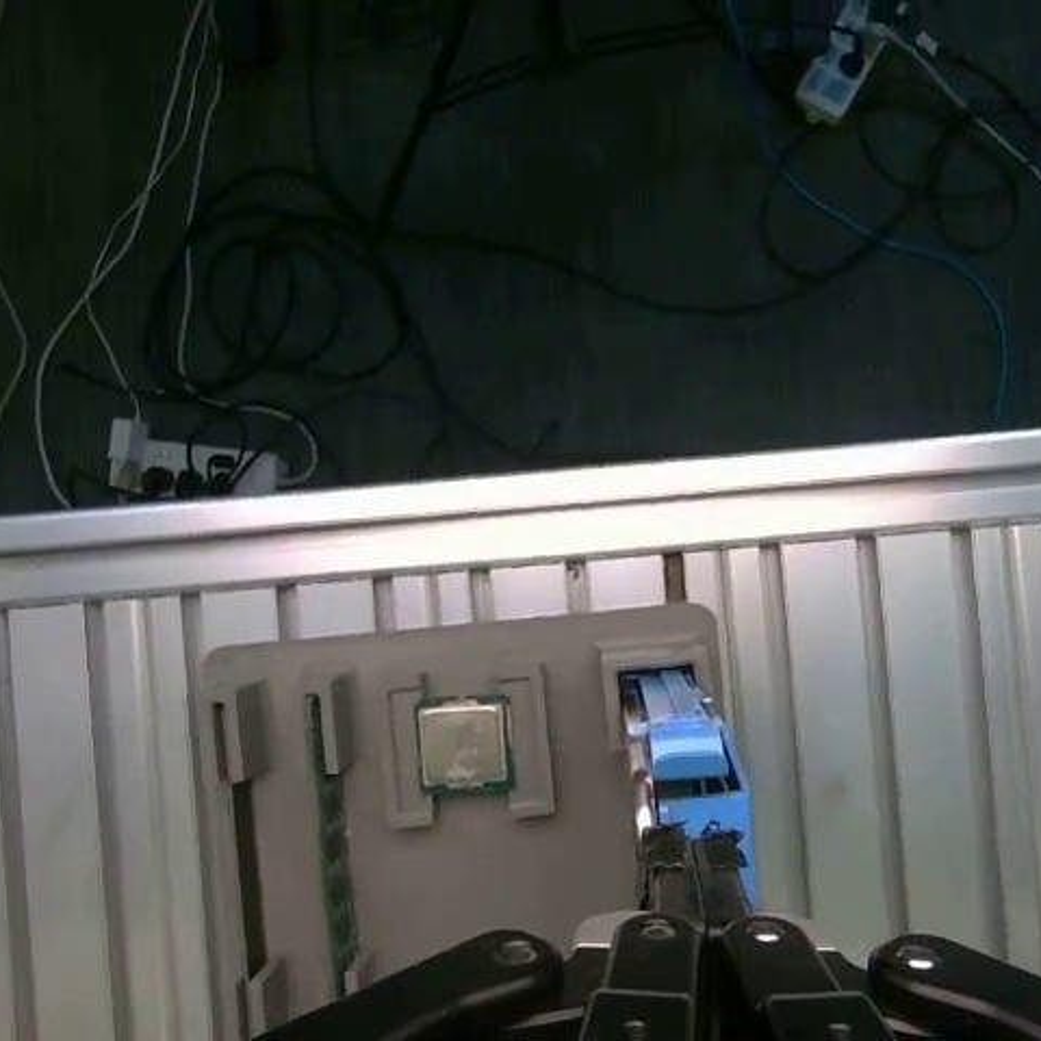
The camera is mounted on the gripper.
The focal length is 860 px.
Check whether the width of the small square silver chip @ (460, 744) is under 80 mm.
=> yes
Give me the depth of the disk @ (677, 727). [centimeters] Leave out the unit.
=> 20.0
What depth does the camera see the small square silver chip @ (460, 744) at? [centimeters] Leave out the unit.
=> 32.8
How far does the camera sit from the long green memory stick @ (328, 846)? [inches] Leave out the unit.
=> 12.5
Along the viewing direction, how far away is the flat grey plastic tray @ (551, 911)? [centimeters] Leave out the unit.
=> 33.9
